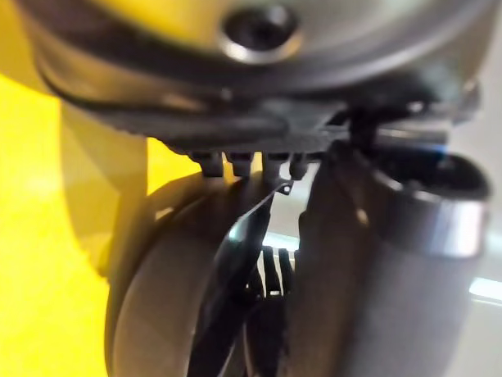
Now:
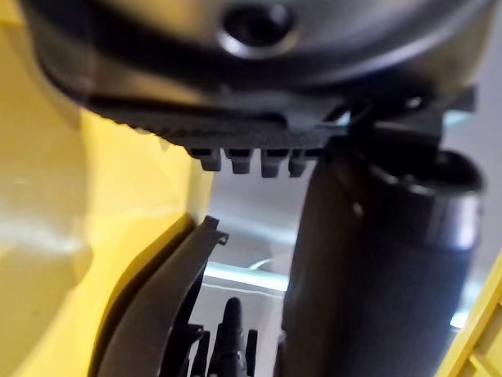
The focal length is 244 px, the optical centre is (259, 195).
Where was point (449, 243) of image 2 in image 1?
moved
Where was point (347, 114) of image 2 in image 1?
on the gripper
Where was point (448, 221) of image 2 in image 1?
moved
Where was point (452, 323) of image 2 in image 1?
on the gripper
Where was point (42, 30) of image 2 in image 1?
on the gripper
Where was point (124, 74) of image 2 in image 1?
on the gripper
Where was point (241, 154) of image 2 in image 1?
on the gripper
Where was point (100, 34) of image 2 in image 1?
on the gripper
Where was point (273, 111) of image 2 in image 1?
on the gripper
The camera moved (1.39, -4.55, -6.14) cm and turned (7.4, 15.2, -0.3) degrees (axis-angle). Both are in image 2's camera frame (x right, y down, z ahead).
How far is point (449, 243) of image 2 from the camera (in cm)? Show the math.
Match in image 1: it moved, so can't triangulate
Depth by eye ≈ 4.2 cm
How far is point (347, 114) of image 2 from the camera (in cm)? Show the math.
Match in image 1: it moves with the camera, so can't triangulate
Depth by eye ≈ 5.3 cm
